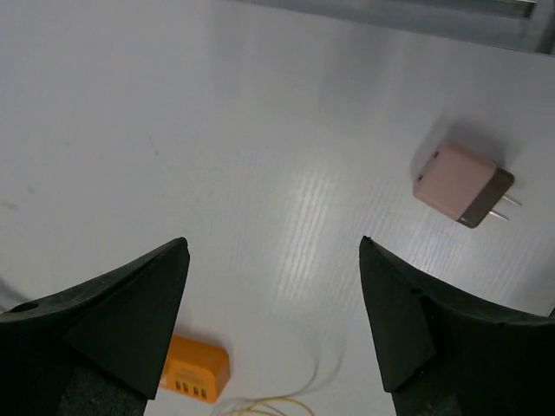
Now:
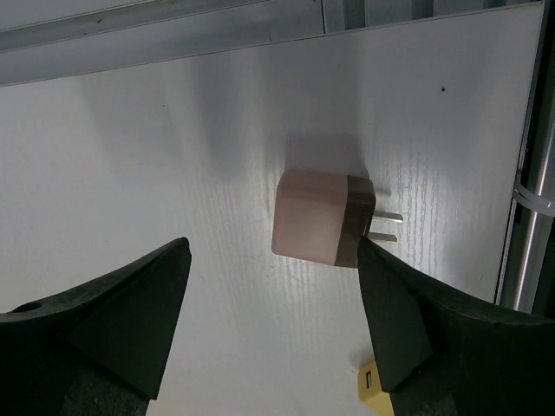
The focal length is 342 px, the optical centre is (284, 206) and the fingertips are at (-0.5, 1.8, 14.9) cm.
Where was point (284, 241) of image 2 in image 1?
[427, 190]
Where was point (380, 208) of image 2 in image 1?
[509, 193]
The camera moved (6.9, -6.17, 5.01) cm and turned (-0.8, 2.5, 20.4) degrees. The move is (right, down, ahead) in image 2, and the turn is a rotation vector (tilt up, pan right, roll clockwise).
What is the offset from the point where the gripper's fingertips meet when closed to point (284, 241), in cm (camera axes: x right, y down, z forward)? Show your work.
Same point in image 1: (427, 190)
Lens distortion: small
Corrected for the turn = (427, 190) rotated by (0.8, -2.5, -20.4) degrees = (395, 140)
Disparity in x = 395 - 284 = 111 px
Pixels from centre = 395 - 284 = 111 px
Depth = (focal length * move right - pixels from centre * move ahead) / disparity = (342 * 6.9 - 111 * 5.01) / 111 = (2359.8 - 556.11) / 111 = 1803.69 / 111 = 16.2 cm
Right of the camera = (x - centre x) * depth / focal length = (284 - 284) * 16.2 / 342 = 0.0 cm
Down from the camera = (y - centre y) * depth / focal length = (241 - 206) * 16.2 / 342 = 1.7 cm
Offset = (right, down, depth) - fingertips = (0.0, 1.7, 16.2) - (-0.5, 1.8, 14.9) = (0.5, -0.1, 1.3) cm
Is that point where the fingertips would close? maybe
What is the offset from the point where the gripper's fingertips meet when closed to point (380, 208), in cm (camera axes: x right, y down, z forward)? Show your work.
Same point in image 1: (509, 193)
Lens distortion: small
Corrected for the turn = (509, 193) rotated by (0.8, -2.5, -20.4) degrees = (470, 116)
Disparity in y = 116 - 208 = -92 px
Pixels from centre = 116 - 206 = -90 px
Depth = (focal length * move down - pixels from centre * move ahead) / disparity = (342 * (-6.17) - (-90) * 5.01) / (-92) = (-2110.14 - (-450.9)) / (-92) = -1659.24 / (-92) = 18.0 cm
Right of the camera = (x - centre x) * depth / focal length = (380 - 284) * 18.0 / 342 = 5.1 cm
Down from the camera = (y - centre y) * depth / focal length = (208 - 206) * 18.0 / 342 = 0.1 cm
Offset = (right, down, depth) - fingertips = (5.1, 0.1, 18.0) - (-0.5, 1.8, 14.9) = (5.6, -1.7, 3.1) cm
Is that point where the fingertips would close? no
